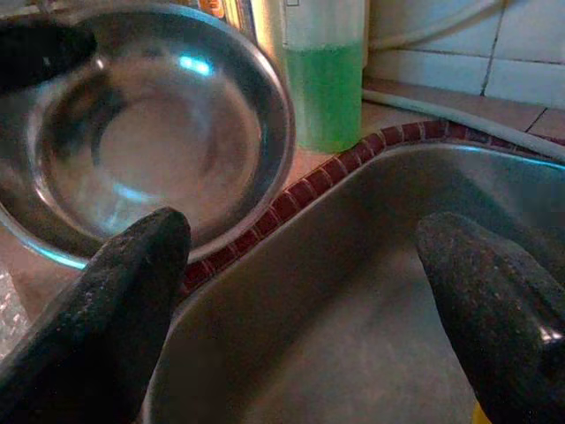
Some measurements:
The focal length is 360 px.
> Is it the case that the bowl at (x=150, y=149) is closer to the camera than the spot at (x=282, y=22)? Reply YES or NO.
YES
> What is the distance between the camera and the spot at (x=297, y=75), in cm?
27
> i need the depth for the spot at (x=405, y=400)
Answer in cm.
29
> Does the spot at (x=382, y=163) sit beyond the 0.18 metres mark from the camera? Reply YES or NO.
YES
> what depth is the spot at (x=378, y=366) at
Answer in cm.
32
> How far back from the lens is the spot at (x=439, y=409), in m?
0.28
